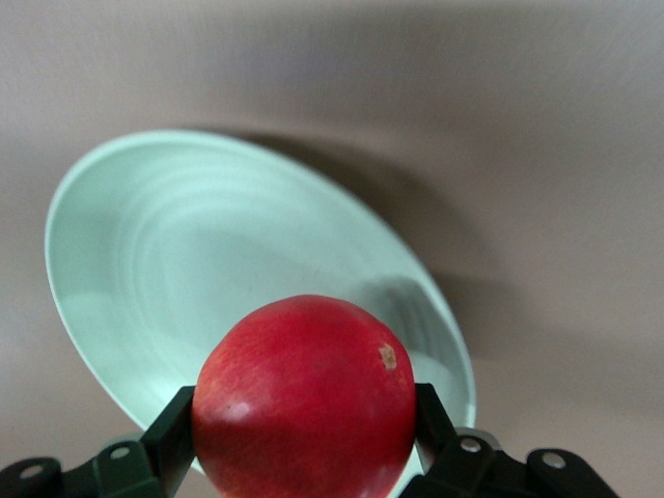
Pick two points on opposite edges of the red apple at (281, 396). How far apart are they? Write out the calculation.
True size ≈ 7.0 cm
Opposite edges: (194, 396), (414, 396)
Apparent size = 414 - 194 = 220 px
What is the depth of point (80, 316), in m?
0.232
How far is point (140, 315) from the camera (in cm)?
23.9
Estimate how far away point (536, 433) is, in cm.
18.2
